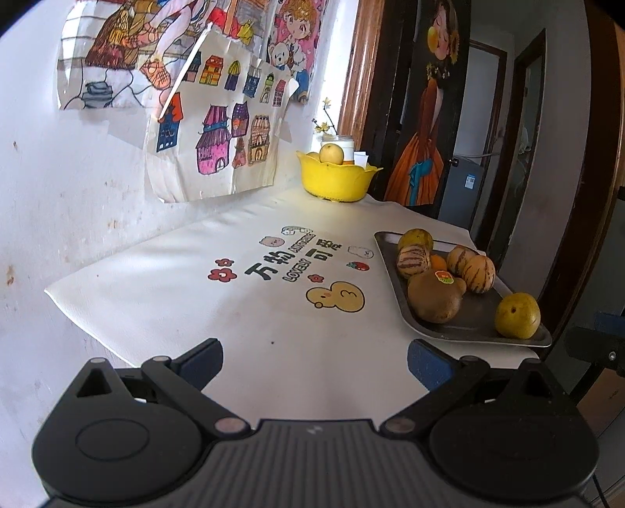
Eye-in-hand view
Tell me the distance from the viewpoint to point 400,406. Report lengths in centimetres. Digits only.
18.3
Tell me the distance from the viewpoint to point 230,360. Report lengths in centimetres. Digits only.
19.8
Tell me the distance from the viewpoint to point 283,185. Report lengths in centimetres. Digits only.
69.5
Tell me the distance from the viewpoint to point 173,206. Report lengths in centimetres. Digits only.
37.4
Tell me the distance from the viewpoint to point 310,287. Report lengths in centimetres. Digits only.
31.4
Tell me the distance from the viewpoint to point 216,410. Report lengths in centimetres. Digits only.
6.1
